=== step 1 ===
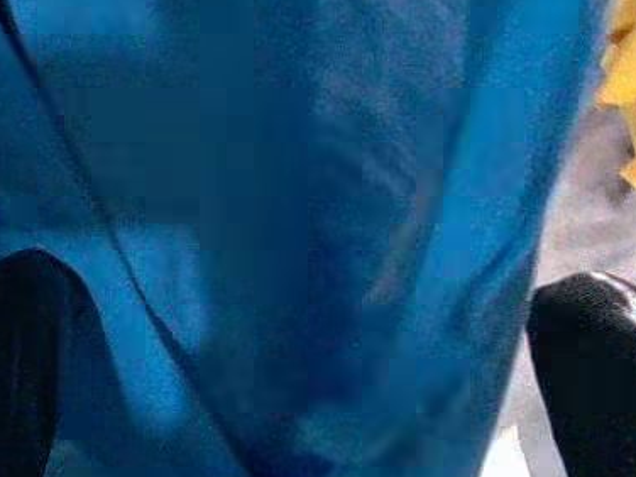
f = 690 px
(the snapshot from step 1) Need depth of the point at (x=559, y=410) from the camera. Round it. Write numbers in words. Nine centimetres
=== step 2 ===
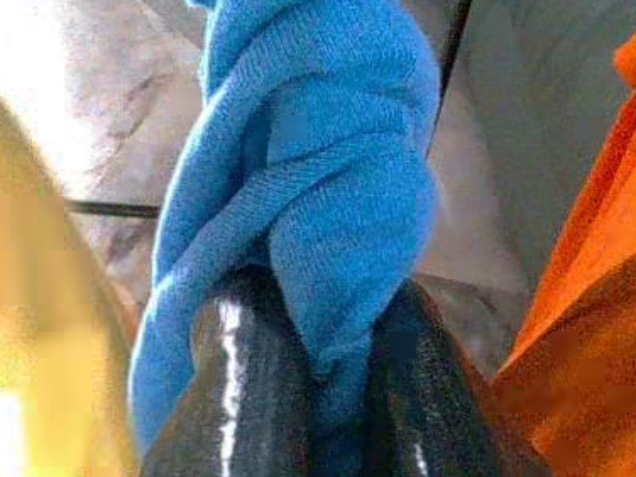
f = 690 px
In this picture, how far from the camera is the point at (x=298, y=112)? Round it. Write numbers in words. Eight centimetres
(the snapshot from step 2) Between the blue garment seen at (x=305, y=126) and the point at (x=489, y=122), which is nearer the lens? The blue garment seen at (x=305, y=126)
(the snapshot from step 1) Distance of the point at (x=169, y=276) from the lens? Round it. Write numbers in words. Ten centimetres
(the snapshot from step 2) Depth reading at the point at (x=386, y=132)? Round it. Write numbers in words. Eight centimetres
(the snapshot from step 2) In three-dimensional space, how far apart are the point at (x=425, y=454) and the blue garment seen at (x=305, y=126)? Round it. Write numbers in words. Four centimetres
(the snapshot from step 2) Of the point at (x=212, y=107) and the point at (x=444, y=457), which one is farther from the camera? The point at (x=212, y=107)
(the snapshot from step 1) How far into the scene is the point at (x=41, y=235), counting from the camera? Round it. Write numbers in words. Nine centimetres
